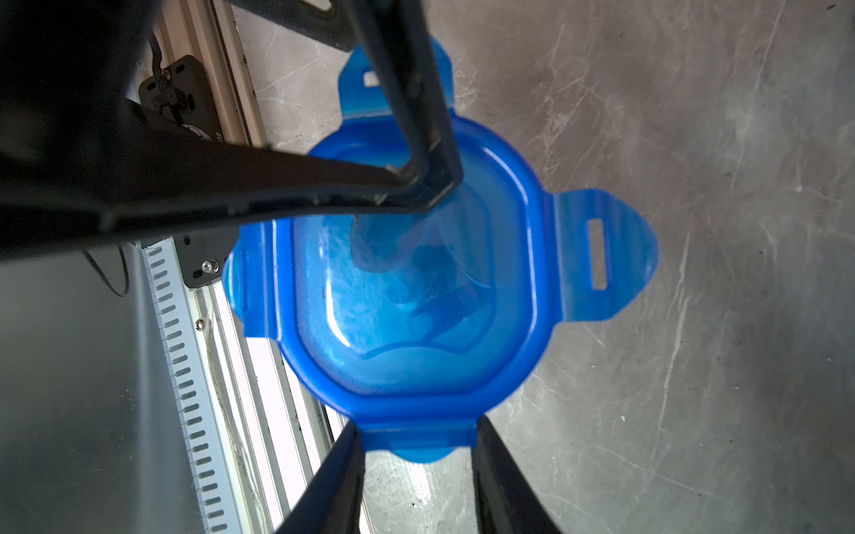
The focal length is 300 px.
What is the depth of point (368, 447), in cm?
8.6
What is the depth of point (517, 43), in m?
0.229
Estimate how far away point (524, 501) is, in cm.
6.2
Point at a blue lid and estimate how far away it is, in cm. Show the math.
Position in the image: (411, 310)
Endpoints: (305, 383), (534, 175)
Apparent span = √((534 − 305)² + (383 − 175)²) = 309 px
True span ≈ 8.2 cm
Distance = focal length × true span ÷ apparent span = 300 × 8.2 ÷ 309 = 8.0 cm
